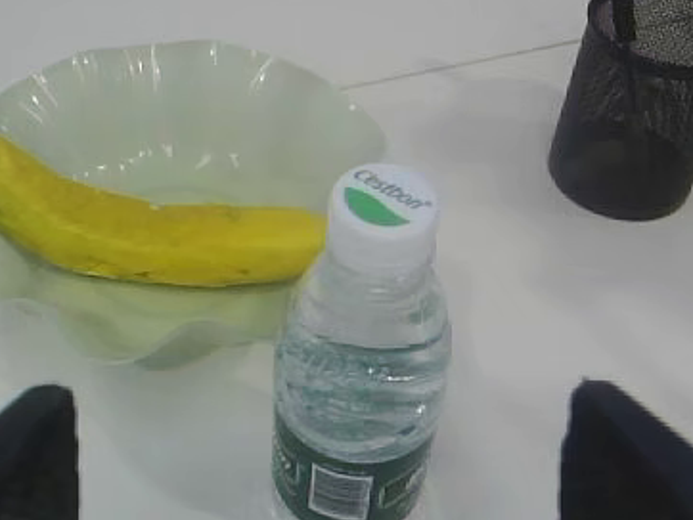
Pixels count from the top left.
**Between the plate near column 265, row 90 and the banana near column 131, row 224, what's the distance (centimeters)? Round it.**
12

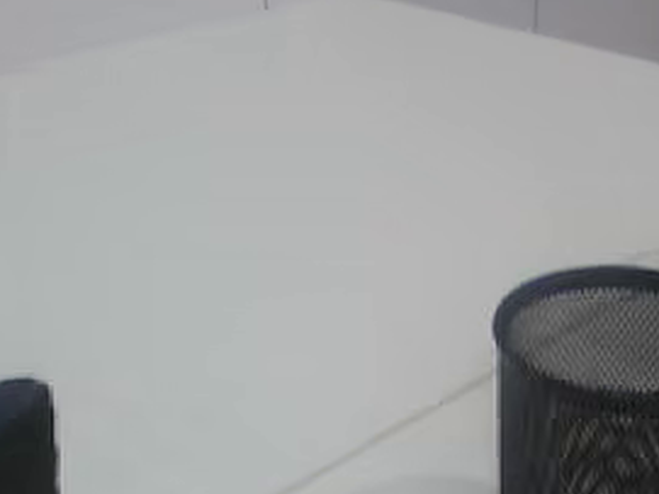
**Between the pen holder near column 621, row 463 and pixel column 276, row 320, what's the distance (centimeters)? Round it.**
27

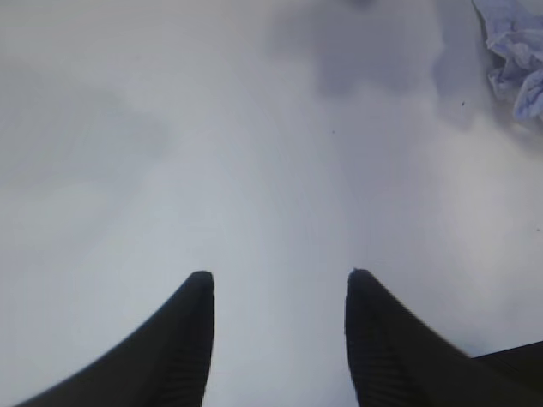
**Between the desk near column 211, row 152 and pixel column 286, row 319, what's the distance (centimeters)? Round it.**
13

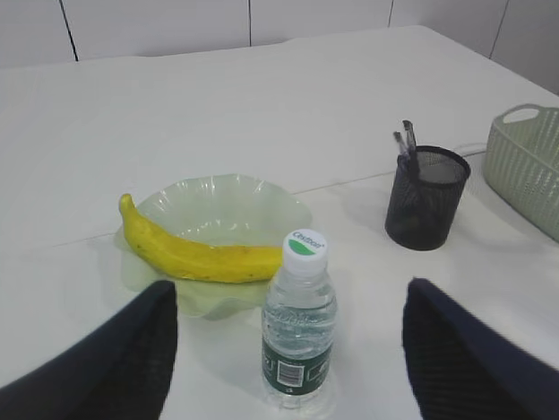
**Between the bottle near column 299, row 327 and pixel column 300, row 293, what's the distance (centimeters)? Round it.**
3

